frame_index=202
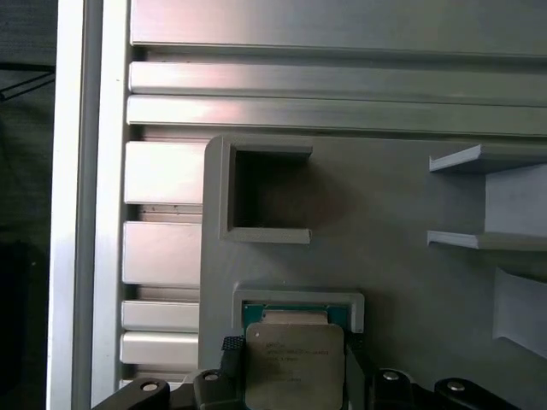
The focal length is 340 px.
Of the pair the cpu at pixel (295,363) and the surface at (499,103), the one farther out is the surface at (499,103).
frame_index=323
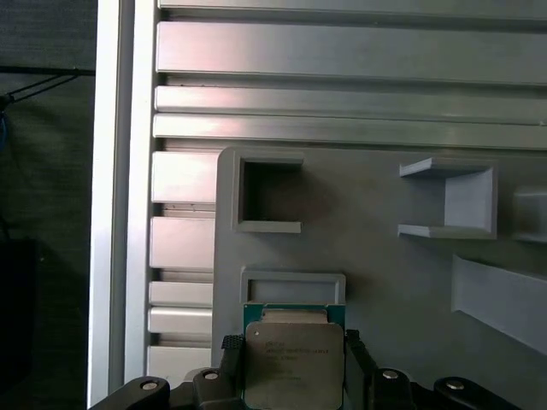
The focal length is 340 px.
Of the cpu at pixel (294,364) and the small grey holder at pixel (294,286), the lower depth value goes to the cpu.
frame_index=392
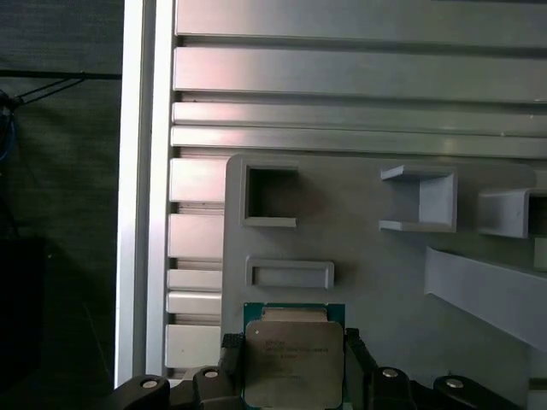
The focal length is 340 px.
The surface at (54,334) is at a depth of 1082 millimeters.
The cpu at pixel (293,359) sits 145 millimeters from the camera.
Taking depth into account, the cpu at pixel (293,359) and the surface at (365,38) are 218 millimeters apart.
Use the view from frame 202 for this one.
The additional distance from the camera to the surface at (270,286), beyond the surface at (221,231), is 35 millimeters.
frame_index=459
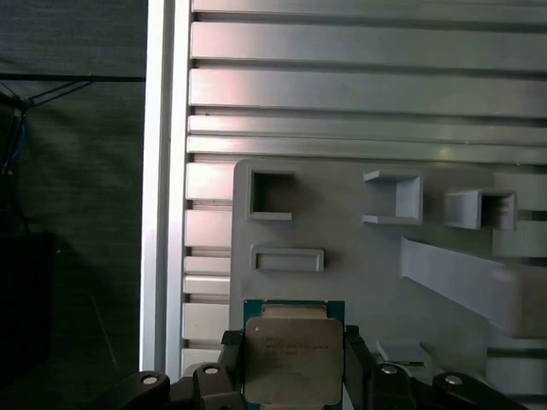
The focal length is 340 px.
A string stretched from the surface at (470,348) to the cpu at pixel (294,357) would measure 215 millimeters.
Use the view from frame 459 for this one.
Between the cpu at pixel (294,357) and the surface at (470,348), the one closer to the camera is the cpu at pixel (294,357).
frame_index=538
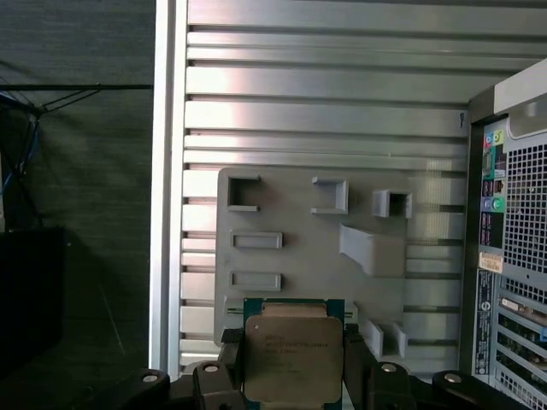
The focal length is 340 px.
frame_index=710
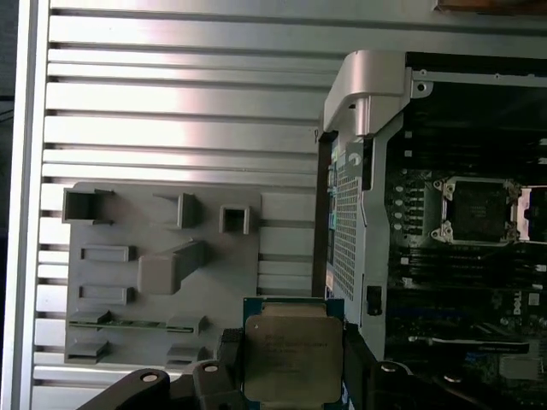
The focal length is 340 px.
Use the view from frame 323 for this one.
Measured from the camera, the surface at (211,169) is 207 millimeters away.
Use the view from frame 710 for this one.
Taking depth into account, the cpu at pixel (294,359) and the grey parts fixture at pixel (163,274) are 137 millimeters apart.
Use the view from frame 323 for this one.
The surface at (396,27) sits 207 millimeters from the camera.
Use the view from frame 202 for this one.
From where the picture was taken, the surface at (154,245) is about 169 millimeters away.
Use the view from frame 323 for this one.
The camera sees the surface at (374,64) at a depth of 206 millimeters.
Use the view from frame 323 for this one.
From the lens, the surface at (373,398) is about 97 millimeters away.
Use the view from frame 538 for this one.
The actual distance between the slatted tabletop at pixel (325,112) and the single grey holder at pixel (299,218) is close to 126 millimeters.
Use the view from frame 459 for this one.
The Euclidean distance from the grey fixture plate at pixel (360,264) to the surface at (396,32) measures 198 millimeters.
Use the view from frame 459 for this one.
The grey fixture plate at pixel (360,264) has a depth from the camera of 281 millimeters.
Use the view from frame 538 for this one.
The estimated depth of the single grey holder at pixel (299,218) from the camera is 387 millimeters.
